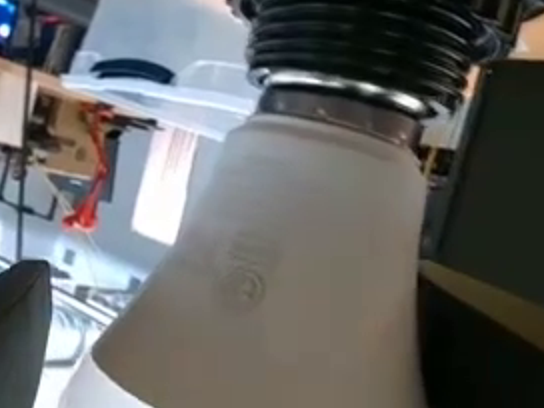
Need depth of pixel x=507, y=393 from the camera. around 8.6 centimetres
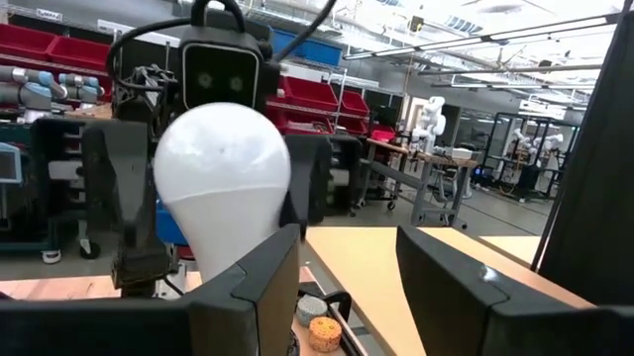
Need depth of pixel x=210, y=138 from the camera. around 13.8 centimetres
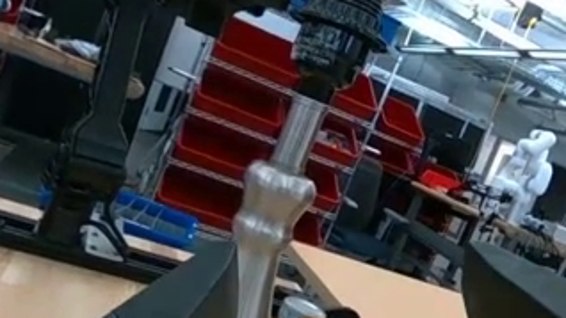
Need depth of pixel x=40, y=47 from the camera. around 229.9 centimetres
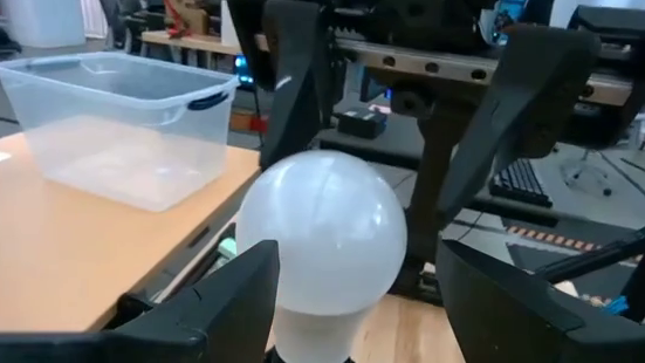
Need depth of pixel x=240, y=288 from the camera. around 7.3 centimetres
